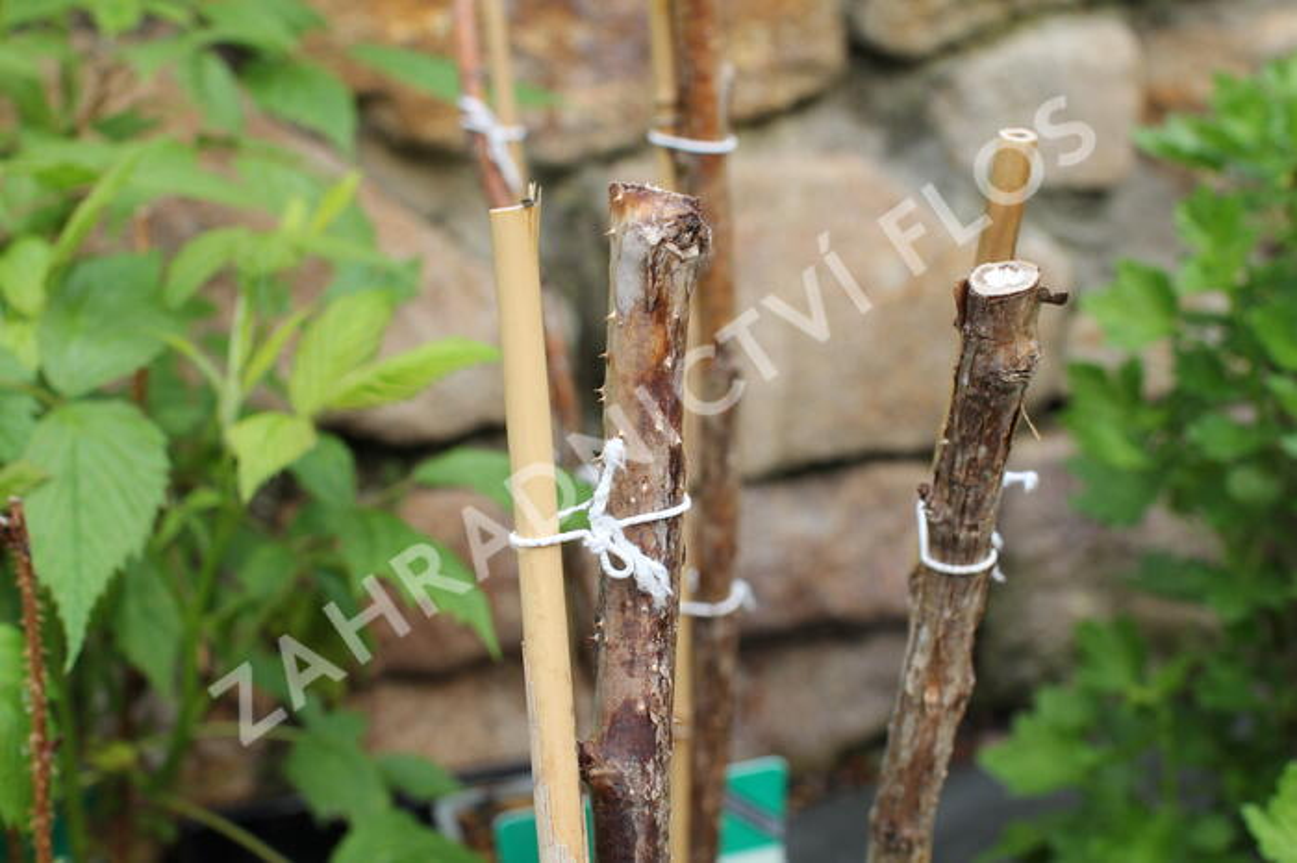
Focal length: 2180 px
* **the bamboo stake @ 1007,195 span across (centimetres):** 0.8
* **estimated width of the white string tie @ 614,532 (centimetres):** 4.0
